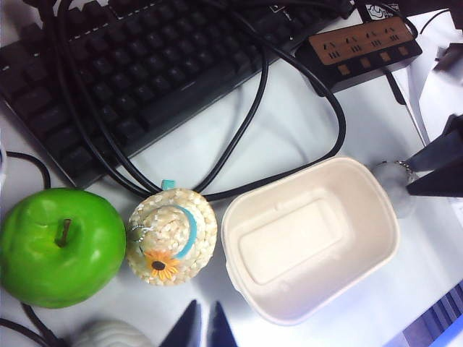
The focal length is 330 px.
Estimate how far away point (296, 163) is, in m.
0.376
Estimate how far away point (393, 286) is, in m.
0.367
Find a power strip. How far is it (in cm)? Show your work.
Pixel: (346, 57)
Edges: (349, 27), (368, 80)
Apparent size = √((368 - 349)² + (80 - 27)²) = 56 px
Physical size ≈ 7.5 cm
Distance from the camera = focal length · physical size / apparent size = 330 · 7.5 / 56 = 44.2 cm
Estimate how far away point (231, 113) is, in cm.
36.5
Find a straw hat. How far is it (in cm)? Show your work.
Pixel: (172, 225)
Edges: (171, 189), (171, 284)
Apparent size = 284 - 189 = 95 px
Physical size ≈ 7.4 cm
Distance from the camera = focal length · physical size / apparent size = 330 · 7.4 / 95 = 25.7 cm
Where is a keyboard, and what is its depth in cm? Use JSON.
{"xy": [156, 61], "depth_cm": 30.7}
